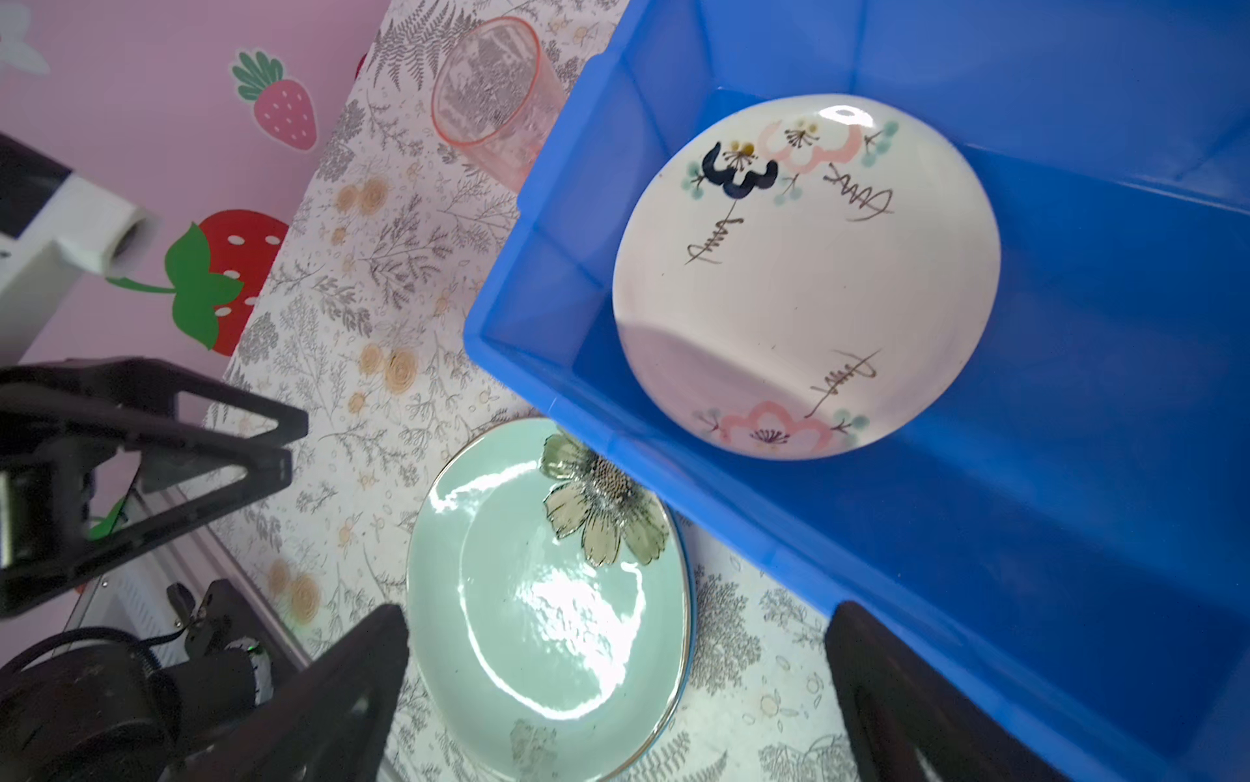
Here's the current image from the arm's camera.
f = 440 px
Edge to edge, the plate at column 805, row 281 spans 19.7 centimetres.
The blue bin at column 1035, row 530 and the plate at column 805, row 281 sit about 15.5 centimetres from each other.
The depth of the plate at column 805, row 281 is 25.4 centimetres.
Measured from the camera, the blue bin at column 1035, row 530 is 20.4 centimetres away.
